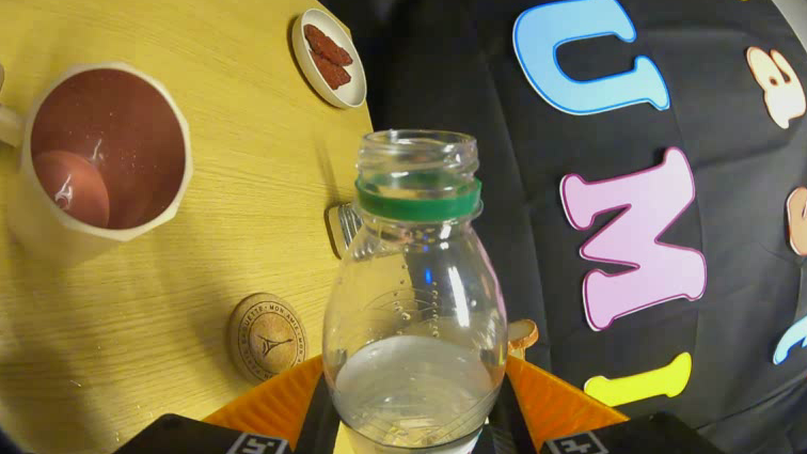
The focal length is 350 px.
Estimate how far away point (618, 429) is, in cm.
6.4
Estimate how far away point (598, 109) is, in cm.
56.5
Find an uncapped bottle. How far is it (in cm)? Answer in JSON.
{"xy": [414, 296], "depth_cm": 9.0}
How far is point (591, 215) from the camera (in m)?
0.59
